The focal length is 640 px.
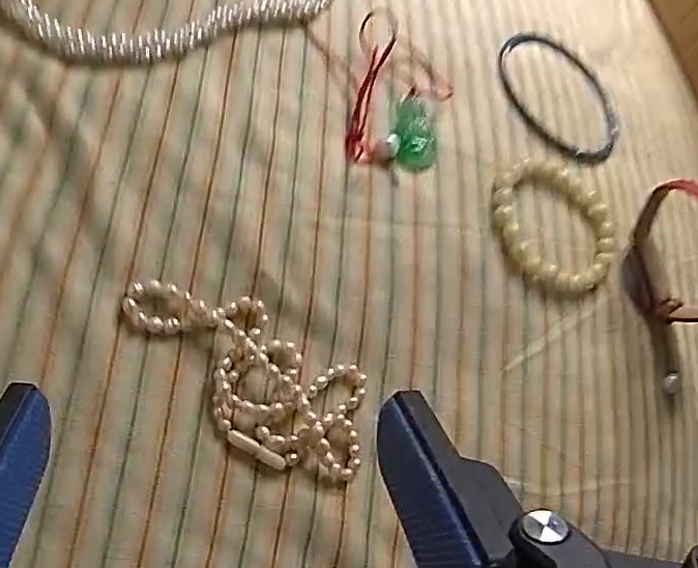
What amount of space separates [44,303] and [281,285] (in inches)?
2.84

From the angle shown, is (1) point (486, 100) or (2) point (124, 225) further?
(1) point (486, 100)

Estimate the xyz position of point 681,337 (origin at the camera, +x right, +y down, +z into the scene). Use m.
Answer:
(0.157, 0.027, 0.269)

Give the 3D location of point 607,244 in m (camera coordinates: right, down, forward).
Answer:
(0.113, -0.015, 0.261)

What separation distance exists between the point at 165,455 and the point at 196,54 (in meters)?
0.138

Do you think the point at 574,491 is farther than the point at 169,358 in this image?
Yes

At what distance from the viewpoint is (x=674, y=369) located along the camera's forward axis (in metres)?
0.260

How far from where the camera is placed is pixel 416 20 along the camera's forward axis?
0.265 meters

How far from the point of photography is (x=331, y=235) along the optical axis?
0.211 m

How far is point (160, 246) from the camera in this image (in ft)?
0.610

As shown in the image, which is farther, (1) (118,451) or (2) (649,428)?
(2) (649,428)

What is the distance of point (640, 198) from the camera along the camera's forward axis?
28.5 centimetres

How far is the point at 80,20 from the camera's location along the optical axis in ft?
0.651

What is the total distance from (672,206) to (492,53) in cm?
12.1

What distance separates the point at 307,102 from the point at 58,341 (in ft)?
0.400

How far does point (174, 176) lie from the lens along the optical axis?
0.634 ft

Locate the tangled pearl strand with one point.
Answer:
[268,386]

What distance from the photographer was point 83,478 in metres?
0.156
